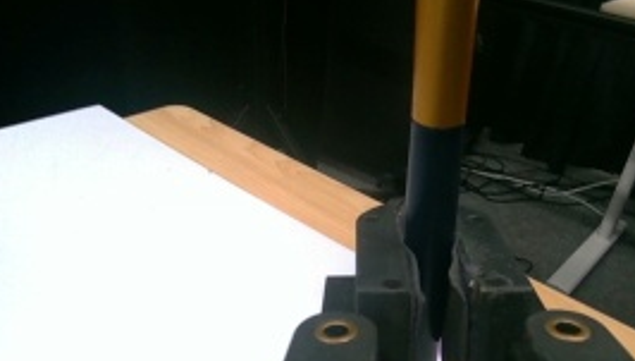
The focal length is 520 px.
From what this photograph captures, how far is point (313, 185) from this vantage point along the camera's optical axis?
1.731ft

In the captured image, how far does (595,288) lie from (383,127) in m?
0.78

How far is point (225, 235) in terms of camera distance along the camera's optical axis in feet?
1.37

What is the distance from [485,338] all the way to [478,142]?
2.17m

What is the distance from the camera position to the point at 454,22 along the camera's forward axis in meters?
0.07

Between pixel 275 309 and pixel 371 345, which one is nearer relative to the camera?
pixel 371 345

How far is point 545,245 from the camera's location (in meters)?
1.58

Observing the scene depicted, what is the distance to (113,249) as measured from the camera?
397mm

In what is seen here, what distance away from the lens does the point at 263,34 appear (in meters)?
1.48

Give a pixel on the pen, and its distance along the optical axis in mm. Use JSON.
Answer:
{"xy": [442, 72], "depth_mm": 74}

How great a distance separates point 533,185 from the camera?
1868 mm

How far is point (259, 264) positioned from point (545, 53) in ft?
5.78

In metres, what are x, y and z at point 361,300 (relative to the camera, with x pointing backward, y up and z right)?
(-0.074, -0.017, 0.007)

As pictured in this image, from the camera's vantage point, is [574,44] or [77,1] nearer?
[77,1]

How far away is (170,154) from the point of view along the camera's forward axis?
0.53 meters

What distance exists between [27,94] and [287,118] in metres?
0.67

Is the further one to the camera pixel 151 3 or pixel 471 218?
pixel 151 3

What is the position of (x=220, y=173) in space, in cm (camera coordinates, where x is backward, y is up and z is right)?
(-53.7, 0.6, -9.5)
